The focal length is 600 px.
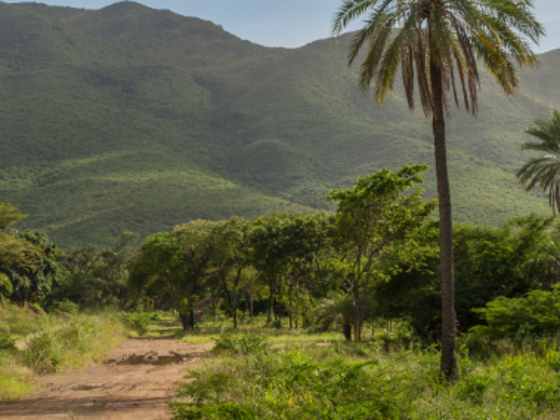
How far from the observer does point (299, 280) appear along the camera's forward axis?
52725mm

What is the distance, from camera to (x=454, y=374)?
13.9 metres

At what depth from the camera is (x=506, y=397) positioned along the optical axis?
31.9 feet

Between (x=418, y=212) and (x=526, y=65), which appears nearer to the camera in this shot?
(x=526, y=65)

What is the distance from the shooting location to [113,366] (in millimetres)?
23637

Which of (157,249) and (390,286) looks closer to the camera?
(390,286)

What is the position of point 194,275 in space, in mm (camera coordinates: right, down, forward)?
(-7444, 5662, 52294)

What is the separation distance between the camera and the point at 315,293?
5133 cm

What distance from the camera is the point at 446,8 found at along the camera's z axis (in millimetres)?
14456

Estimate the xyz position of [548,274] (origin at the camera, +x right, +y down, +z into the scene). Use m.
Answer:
(13.25, 3.14, 29.93)

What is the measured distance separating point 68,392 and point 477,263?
18882mm

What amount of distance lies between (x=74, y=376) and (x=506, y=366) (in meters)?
13.7

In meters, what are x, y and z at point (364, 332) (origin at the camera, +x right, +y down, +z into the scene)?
(6.32, 9.10, 45.67)

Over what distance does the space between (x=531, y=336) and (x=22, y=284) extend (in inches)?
2672

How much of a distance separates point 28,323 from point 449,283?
3255 cm

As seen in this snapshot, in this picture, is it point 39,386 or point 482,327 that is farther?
point 482,327

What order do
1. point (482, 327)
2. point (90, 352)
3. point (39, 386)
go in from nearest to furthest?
point (39, 386) → point (482, 327) → point (90, 352)

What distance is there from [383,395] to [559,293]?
54.6 feet

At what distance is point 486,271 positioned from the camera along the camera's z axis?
2784 centimetres

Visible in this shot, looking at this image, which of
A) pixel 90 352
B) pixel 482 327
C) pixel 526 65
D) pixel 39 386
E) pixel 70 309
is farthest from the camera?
pixel 70 309

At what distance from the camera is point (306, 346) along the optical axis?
80.0 feet

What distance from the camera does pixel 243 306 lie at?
262ft

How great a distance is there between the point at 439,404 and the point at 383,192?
20.2m
